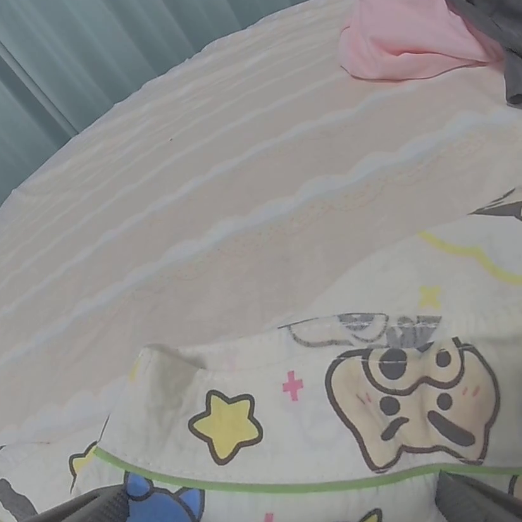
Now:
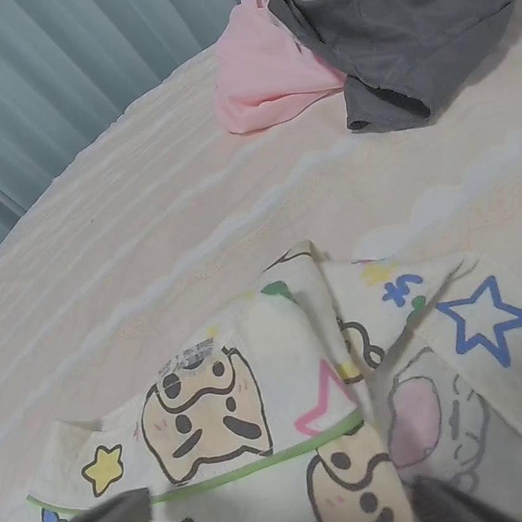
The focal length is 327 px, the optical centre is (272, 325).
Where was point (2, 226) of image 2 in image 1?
[50, 141]
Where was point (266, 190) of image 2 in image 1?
[415, 135]
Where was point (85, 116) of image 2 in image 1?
[157, 48]
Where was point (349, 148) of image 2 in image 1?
[509, 118]
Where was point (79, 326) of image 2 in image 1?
[158, 238]
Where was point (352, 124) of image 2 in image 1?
[513, 97]
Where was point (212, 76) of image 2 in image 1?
[316, 26]
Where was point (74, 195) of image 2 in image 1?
[145, 118]
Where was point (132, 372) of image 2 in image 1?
[241, 294]
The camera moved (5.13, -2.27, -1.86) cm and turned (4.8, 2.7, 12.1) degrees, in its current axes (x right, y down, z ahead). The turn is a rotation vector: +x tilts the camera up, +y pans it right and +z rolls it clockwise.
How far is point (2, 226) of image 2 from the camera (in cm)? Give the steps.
Same point in image 1: (50, 141)
Lens distortion: too large to triangulate
Depth by eye ≈ 117.1 cm
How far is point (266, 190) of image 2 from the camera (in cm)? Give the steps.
Same point in image 1: (415, 135)
Lens distortion: too large to triangulate
Depth by eye ≈ 18.2 cm
